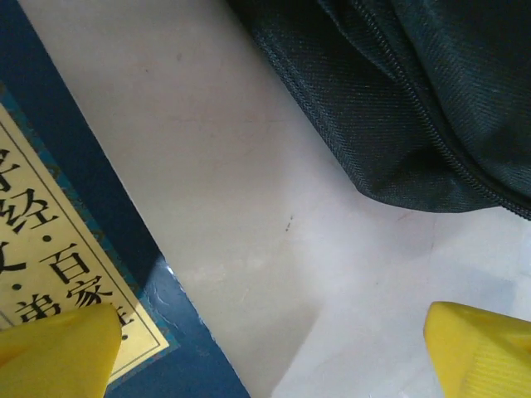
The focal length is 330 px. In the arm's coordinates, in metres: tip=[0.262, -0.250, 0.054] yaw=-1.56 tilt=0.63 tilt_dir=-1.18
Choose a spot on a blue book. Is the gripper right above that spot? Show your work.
Blue book: at (50, 248)
Where the gripper would land: (215, 271)
Error right in the picture ≈ -0.051 m
Error up in the picture ≈ 0.021 m
Picture right, in the arm's axes = (cos(yaw), sin(yaw)) = (cos(-1.56), sin(-1.56)) = (0.011, -1.000)
Picture up, in the arm's axes = (-sin(yaw), cos(yaw)) = (1.000, 0.011)
Move = error right × picture right + error up × picture up = -0.051 × (0.011, -1.000) + 0.021 × (1.000, 0.011) = (0.020, 0.051) m
Goal = tip + move = (0.262, -0.250) + (0.020, 0.051) = (0.282, -0.199) m
Distance to move = √(0.020² + 0.051²) = 0.055 m
Lined up (within 0.02 m)? 0.055 ≥ 0.02, so no
